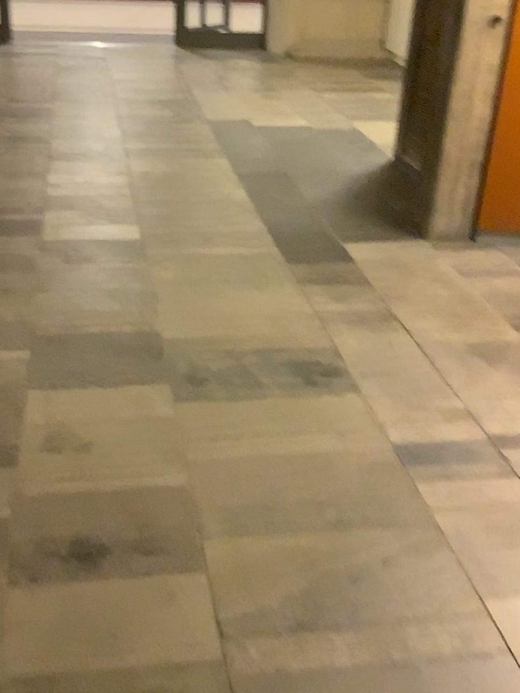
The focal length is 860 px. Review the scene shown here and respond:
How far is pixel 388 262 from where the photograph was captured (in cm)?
383

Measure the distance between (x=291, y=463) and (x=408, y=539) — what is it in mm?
401

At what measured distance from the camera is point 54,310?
3.17 meters

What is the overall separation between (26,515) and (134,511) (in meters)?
0.27

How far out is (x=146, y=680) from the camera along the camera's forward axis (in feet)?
5.79

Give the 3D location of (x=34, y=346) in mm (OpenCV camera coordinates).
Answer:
(-770, 2, 2917)

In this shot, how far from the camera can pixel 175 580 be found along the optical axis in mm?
2011

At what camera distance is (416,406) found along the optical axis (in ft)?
9.09

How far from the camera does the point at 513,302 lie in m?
3.55

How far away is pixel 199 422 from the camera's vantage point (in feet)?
8.49

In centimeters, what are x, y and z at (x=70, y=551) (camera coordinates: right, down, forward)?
(-45, 48, 206)

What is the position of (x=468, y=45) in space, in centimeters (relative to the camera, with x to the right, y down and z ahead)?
(89, -129, 364)

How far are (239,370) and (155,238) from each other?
1.21 metres

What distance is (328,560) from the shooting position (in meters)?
2.12

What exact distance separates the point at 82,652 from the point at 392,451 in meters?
1.10

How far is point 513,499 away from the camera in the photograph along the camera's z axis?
239cm

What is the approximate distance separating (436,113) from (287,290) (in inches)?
71.0
